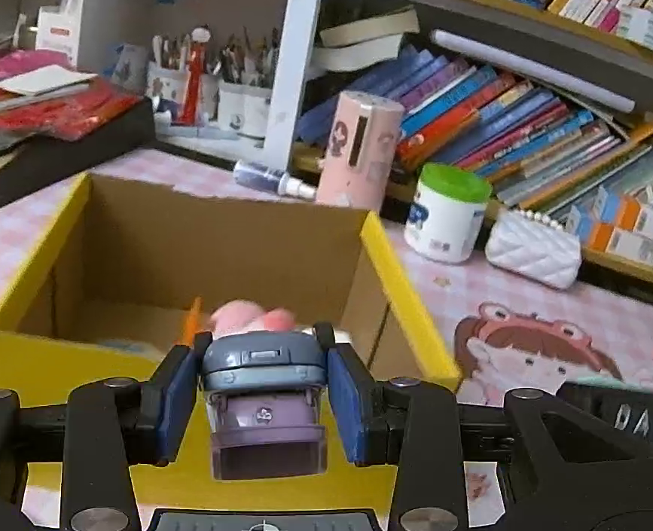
Figure out whether point 139,43 or the purple-grey gadget located at 264,398 is nearer the camera.
The purple-grey gadget located at 264,398.
Estimate depth: point 360,186. Roughly is fine.
70 cm.
Distance, point 139,43 to the purple-grey gadget located at 264,398? Roughly is fine.
107 cm.
How far is point 569,331 from point 205,366? Roughly is fine.
58 cm.
